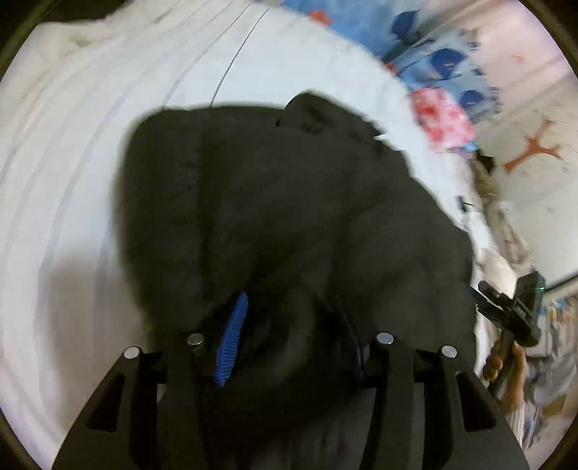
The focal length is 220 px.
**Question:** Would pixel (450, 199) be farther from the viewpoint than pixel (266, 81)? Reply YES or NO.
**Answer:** YES

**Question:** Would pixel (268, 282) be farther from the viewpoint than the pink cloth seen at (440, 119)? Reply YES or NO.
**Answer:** NO

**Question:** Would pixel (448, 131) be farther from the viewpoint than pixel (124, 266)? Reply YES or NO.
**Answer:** YES

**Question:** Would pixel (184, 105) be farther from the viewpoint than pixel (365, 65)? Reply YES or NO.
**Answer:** NO

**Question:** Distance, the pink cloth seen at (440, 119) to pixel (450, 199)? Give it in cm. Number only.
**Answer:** 35.1

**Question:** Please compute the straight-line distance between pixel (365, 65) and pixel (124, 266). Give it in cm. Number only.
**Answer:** 81.6

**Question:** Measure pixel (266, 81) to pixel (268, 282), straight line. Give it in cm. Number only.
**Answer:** 33.6

